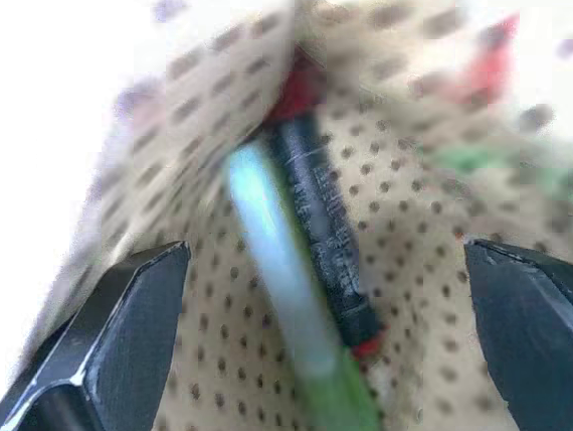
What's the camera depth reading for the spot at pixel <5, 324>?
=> 0.062 m or so.
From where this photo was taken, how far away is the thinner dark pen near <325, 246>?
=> Approximately 0.140 m.
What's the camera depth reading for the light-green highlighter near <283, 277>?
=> That's 0.134 m.
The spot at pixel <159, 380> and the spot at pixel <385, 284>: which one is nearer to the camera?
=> The spot at pixel <159, 380> is closest.
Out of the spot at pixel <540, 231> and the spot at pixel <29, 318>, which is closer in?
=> The spot at pixel <29, 318> is closer.
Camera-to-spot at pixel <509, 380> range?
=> Roughly 0.078 m from the viewpoint.
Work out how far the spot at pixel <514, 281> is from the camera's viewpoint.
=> I'd estimate 0.077 m.
